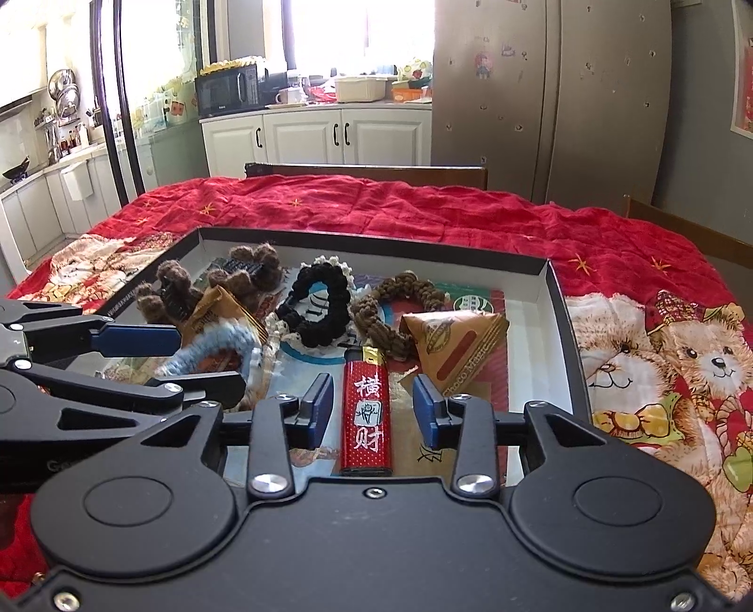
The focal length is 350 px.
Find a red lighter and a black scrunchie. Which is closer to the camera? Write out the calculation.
Red lighter: pixel (364, 440), depth ~ 15.5 cm
Black scrunchie: pixel (315, 334), depth ~ 21.1 cm
Compare the depths: 15.5 < 21.1
Answer: red lighter
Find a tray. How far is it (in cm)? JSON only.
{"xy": [545, 368], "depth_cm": 19.3}
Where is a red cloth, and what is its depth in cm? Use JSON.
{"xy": [602, 251], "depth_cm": 32.5}
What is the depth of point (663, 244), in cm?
34.0
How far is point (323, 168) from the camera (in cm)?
63.4
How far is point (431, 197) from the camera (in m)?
0.43
